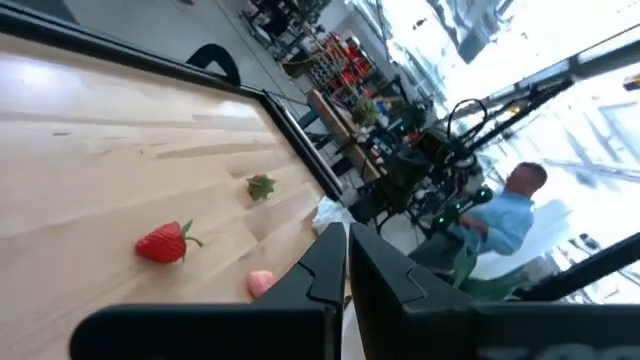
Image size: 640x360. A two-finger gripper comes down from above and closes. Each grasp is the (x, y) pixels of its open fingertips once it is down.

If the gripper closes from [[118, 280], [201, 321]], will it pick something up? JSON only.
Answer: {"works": false, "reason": "misses"}

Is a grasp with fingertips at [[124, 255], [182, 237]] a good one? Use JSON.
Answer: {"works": true}

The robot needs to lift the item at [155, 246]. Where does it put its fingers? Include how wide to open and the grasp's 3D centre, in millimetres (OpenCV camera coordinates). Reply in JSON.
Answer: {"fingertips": [[136, 225], [181, 273]], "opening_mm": 53, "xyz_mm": [-135, 56, 267]}

